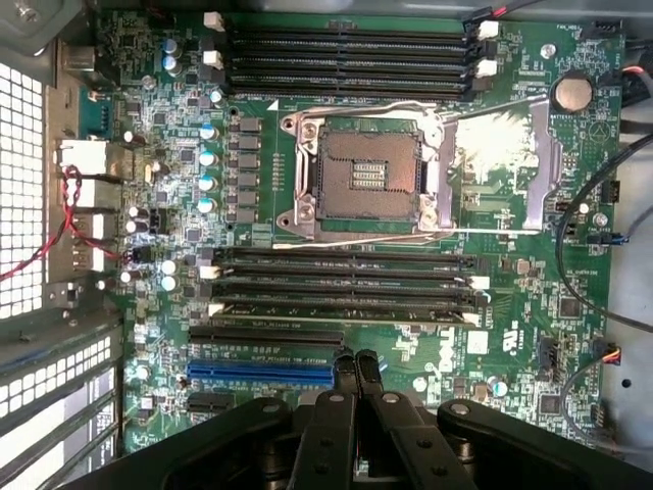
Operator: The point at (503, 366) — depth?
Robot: 23.4 centimetres from the camera.
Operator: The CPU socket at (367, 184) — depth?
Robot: 22.8 centimetres from the camera.
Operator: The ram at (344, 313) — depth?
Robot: 23.1 centimetres from the camera.
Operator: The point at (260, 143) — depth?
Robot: 22.9 centimetres from the camera.
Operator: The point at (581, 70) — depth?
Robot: 22.2 centimetres from the camera.
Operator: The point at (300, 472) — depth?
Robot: 7.2 centimetres from the camera.
